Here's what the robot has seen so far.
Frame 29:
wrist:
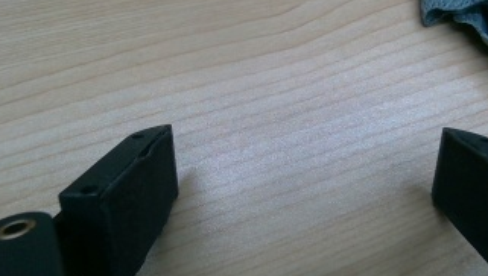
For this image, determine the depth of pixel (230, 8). About 14.0 cm from the camera.
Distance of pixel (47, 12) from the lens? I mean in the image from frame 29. The depth is 14.5 cm.
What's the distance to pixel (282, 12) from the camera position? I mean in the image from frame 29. That's 13.7 cm.
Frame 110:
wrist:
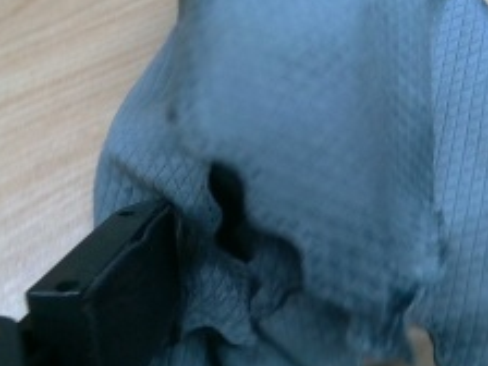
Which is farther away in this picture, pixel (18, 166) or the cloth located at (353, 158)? That would be pixel (18, 166).
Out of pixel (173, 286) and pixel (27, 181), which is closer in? Pixel (173, 286) is closer.
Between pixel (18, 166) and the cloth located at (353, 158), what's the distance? About 10.0 cm.
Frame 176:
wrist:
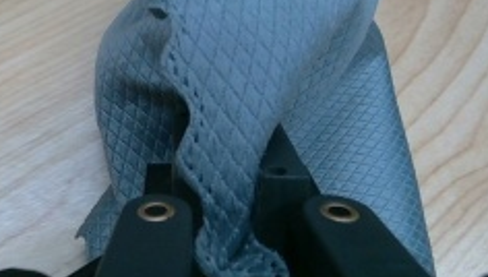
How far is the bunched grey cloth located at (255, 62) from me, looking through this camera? Estimated at 9.3 cm.
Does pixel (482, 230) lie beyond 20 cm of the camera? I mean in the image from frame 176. No.
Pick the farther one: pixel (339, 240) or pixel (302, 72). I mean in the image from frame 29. Pixel (302, 72) is deeper.
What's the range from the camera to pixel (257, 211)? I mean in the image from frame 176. Roughly 8.4 cm.
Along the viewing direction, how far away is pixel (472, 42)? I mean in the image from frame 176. 20.0 cm or so.
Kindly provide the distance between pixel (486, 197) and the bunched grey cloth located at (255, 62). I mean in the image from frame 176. Best guess: 11.1 cm.
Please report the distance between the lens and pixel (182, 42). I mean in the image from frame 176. About 8.8 cm.
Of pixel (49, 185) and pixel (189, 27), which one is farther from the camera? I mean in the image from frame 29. Pixel (189, 27) sits farther back.
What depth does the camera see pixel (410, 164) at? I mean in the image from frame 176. Estimated at 15.4 cm.
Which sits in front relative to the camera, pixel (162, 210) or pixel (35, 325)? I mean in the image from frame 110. Going with pixel (35, 325).
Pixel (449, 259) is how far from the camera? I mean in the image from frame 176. It's about 14.5 cm away.
